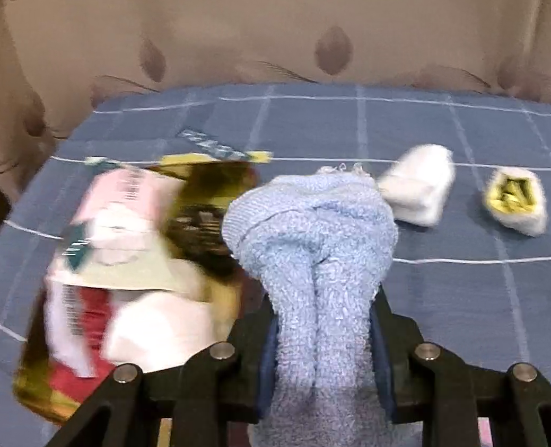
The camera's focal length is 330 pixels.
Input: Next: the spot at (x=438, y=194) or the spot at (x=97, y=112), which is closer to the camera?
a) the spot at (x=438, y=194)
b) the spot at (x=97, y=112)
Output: a
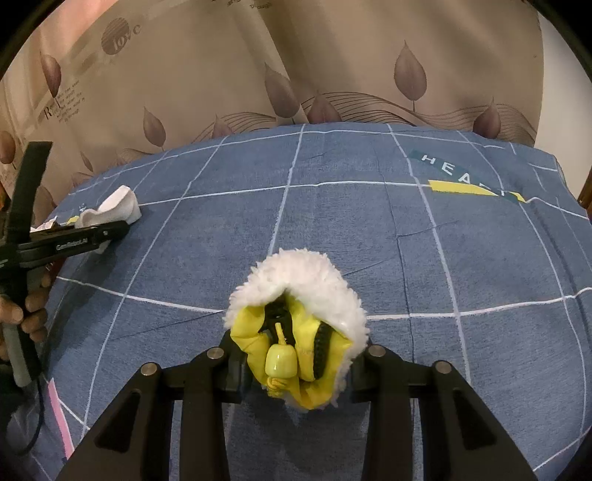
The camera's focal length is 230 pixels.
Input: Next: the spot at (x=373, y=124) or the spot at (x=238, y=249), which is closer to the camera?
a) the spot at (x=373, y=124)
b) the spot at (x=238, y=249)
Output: b
